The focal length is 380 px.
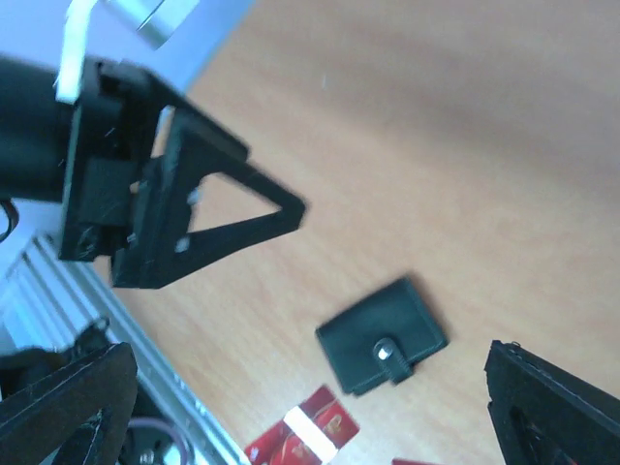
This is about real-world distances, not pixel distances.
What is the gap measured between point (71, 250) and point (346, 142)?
350 millimetres

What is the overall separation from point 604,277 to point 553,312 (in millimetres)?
49

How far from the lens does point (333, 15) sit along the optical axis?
50.7 cm

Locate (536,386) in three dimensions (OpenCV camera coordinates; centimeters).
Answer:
(4.4, 3.0, 7.3)

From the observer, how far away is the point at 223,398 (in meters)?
0.413

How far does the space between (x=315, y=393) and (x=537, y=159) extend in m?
0.314

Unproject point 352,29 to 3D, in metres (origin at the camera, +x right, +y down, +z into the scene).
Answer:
(0.058, -0.258, 0.488)

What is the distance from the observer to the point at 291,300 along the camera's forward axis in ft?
1.365

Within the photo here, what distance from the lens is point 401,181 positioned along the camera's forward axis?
0.407m

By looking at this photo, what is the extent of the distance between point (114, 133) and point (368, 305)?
283 mm

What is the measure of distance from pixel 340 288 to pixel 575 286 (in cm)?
21.0

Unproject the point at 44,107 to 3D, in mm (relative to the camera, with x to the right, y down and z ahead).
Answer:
(-98, -46, 140)

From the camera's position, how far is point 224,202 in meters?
0.488

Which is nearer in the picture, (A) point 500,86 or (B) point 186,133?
(B) point 186,133

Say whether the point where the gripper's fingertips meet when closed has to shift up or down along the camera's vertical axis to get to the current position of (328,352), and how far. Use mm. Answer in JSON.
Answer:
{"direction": "down", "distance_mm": 83}

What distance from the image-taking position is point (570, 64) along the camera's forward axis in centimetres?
37.4

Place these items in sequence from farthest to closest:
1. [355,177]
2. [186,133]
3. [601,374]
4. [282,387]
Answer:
[355,177]
[282,387]
[601,374]
[186,133]

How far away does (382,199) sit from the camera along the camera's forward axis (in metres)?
0.409

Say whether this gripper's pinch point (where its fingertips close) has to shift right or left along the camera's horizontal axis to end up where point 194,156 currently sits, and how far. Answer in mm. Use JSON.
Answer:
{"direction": "left", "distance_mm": 40}

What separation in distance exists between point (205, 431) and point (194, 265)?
33.4 cm

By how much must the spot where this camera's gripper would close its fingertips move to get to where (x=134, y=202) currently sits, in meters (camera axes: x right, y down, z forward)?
(-0.067, -0.044, 0.051)

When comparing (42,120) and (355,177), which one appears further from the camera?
(355,177)

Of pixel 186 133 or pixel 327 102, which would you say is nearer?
pixel 186 133

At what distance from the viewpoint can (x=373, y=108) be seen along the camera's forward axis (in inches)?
17.51

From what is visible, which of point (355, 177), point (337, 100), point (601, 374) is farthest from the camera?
point (337, 100)

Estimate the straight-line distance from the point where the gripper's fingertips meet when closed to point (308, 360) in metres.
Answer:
0.311

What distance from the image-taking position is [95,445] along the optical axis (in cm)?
8.0
